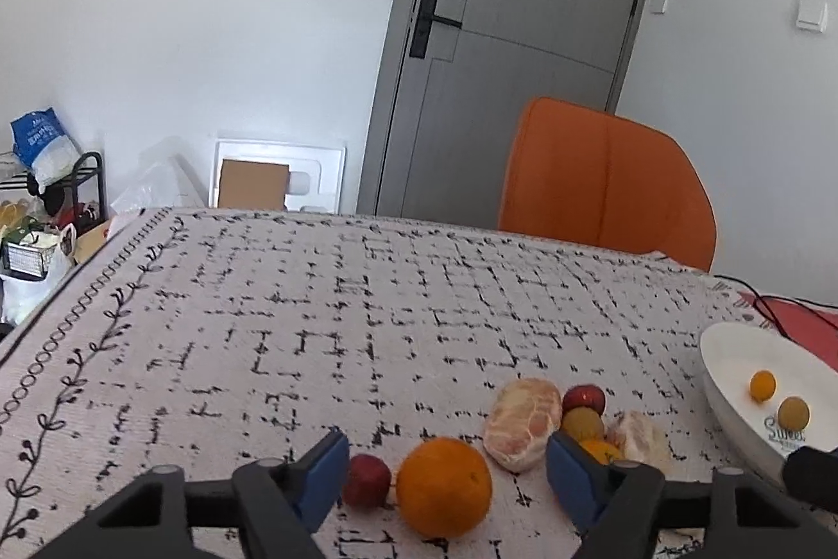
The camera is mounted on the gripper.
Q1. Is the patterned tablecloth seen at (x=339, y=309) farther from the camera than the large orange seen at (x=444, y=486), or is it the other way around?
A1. the patterned tablecloth

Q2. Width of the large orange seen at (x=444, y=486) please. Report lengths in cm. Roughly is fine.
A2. ~4 cm

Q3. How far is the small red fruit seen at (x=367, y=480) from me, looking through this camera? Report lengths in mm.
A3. ~186 mm

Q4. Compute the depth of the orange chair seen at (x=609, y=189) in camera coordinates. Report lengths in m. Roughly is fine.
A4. ~0.81 m

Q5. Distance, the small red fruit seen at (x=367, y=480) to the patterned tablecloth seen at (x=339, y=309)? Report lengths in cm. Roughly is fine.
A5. ~16 cm

